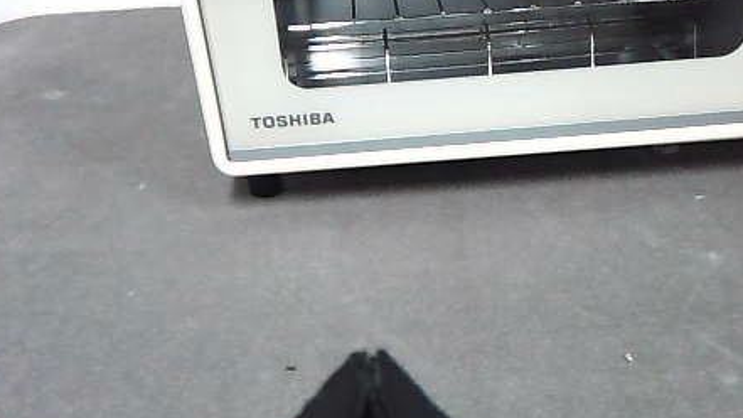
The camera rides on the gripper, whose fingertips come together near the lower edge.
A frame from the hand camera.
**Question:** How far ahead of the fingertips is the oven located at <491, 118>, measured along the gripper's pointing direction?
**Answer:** around 11.0 inches

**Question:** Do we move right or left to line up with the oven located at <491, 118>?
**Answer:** right

